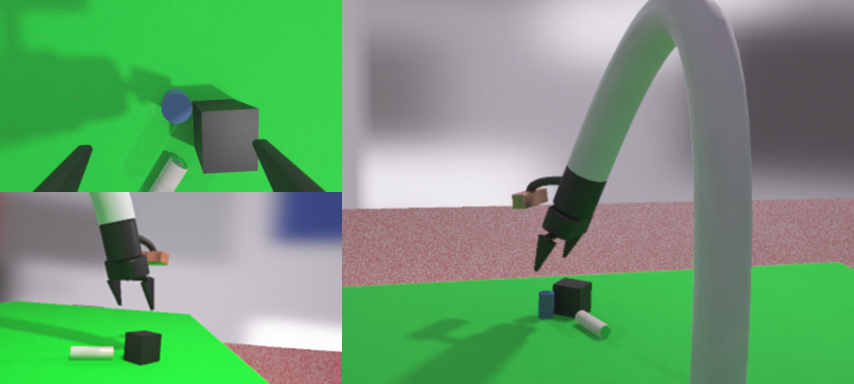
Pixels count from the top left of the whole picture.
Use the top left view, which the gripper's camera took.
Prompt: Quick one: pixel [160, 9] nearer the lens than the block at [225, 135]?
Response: No.

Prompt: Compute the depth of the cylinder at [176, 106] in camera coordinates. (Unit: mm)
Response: 136 mm.

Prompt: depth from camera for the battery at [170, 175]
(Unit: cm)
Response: 16.5 cm.

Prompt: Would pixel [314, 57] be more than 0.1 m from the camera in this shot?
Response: Yes.

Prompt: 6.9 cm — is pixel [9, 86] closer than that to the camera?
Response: No.

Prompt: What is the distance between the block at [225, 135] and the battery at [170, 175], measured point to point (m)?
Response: 0.071 m.

